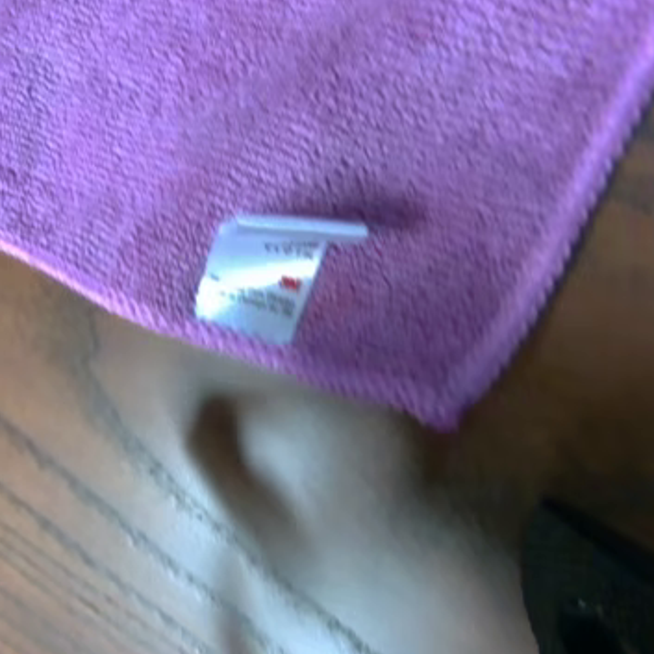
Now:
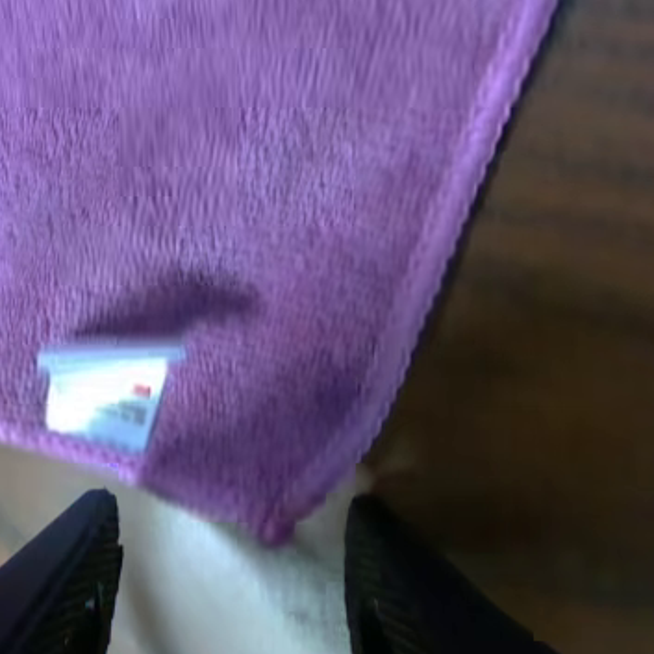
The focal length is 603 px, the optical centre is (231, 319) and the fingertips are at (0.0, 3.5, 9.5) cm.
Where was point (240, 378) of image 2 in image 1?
[391, 271]
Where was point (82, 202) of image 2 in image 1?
[261, 102]
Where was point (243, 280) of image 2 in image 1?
[404, 176]
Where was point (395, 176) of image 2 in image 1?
[568, 82]
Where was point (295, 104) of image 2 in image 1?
[483, 8]
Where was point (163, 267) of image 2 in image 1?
[332, 161]
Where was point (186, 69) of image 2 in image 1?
out of view
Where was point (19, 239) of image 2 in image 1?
[193, 138]
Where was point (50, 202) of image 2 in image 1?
[227, 106]
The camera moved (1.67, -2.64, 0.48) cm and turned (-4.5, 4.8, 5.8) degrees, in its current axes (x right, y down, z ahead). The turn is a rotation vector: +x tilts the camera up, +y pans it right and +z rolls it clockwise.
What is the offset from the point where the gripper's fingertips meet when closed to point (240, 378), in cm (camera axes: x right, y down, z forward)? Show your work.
Same point in image 1: (391, 271)
Lens distortion: small
Corrected for the turn = (391, 271) rotated by (4.5, -4.8, -5.8) degrees = (331, 211)
Parallax in y = 211 − 378 = -167 px
Pixels from centre = 211 − 319 = -108 px
Depth = (focal length × move down − pixels from centre × move ahead) / parallax = (603 × (-2.64) − (-108) × 0.48) / (-167) = (-1591.92 − (-51.84)) / (-167) = -1540.08 / (-167) = 9.2 cm
Right of the camera = (x − centre x) × depth / focal length = (240 − 231) × 9.2 / 603 = 0.1 cm
Down from the camera = (y − centre y) × depth / focal length = (378 − 319) × 9.2 / 603 = 0.9 cm
From the fingertips = (right, down, depth) − fingertips = (0.1, 0.9, 9.2) − (0.0, 3.5, 9.5) = (0.1, -2.6, -0.3) cm
Is that point where the fingertips would close? no
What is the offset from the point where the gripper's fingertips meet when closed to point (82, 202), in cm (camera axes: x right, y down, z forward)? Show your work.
Same point in image 1: (261, 102)
Lens distortion: small
Corrected for the turn = (261, 102) rotated by (4.5, -4.8, -5.8) degrees = (185, 47)
Parallax in y = 47 − 202 = -155 px
Pixels from centre = 47 − 319 = -272 px
Depth = (focal length × move down − pixels from centre × move ahead) / parallax = (603 × (-2.64) − (-272) × 0.48) / (-155) = (-1591.92 − (-130.56)) / (-155) = -1461.36 / (-155) = 9.4 cm
Right of the camera = (x − centre x) × depth / focal length = (82 − 231) × 9.4 / 603 = -2.3 cm
Down from the camera = (y − centre y) × depth / focal length = (202 − 319) × 9.4 / 603 = -1.8 cm
From the fingertips = (right, down, depth) − fingertips = (-2.3, -1.8, 9.4) − (0.0, 3.5, 9.5) = (-2.3, -5.3, -0.1) cm
Is that point where the fingertips would close? no
